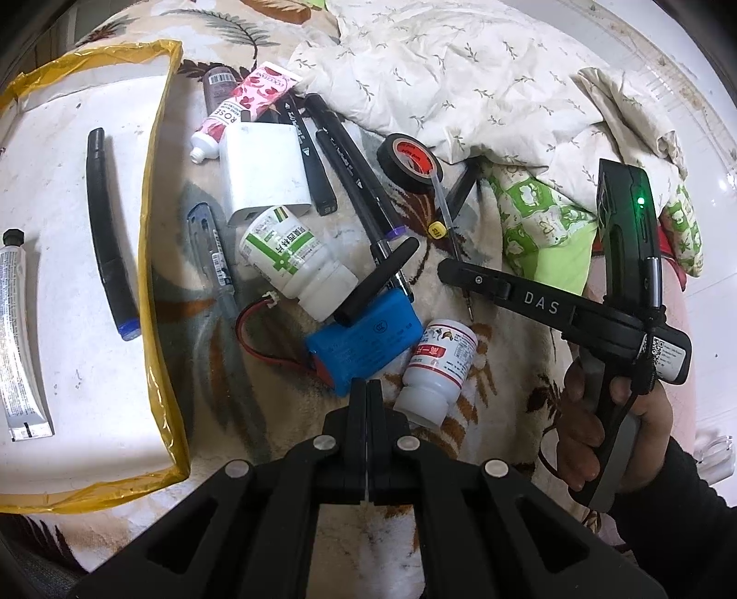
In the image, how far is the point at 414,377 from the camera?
6.06 inches

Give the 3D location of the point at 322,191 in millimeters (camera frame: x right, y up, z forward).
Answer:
(-27, 73, 163)

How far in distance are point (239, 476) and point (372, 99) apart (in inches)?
10.92

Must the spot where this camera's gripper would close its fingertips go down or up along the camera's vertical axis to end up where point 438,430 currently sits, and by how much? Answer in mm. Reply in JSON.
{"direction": "down", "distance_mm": 36}

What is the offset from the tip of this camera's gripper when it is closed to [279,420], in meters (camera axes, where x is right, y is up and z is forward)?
(-0.042, -0.020, -0.003)

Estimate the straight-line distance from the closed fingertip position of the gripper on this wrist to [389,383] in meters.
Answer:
0.038

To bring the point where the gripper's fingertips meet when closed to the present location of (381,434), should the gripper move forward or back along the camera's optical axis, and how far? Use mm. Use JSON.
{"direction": "back", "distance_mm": 46}

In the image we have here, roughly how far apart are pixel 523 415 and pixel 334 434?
20.1 cm

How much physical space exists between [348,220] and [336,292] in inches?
2.71

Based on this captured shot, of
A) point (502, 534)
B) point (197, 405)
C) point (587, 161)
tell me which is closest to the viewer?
point (502, 534)

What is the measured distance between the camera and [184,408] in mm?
106

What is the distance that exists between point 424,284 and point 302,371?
4.22 inches

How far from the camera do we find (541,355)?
9.63 inches

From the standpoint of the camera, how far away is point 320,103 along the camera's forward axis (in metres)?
0.182

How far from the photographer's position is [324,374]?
13.8 cm

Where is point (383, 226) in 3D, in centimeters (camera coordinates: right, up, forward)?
(1.1, 5.6, 18.2)

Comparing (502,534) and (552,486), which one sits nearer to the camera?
(502,534)

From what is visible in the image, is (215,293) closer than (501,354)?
Yes

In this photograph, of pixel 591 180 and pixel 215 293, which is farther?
pixel 591 180

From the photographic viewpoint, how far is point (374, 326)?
151mm

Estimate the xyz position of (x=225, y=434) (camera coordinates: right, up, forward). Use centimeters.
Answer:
(-6.7, -5.9, 11.2)

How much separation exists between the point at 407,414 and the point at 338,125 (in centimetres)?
20.7

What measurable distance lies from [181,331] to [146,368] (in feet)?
0.134

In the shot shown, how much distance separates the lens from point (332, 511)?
4.23 inches

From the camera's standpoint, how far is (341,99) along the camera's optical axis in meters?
0.192

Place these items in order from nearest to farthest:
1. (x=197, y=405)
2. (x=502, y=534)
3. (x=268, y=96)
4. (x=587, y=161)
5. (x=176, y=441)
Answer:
(x=502, y=534) < (x=176, y=441) < (x=197, y=405) < (x=268, y=96) < (x=587, y=161)

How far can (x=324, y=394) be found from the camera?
0.466 feet
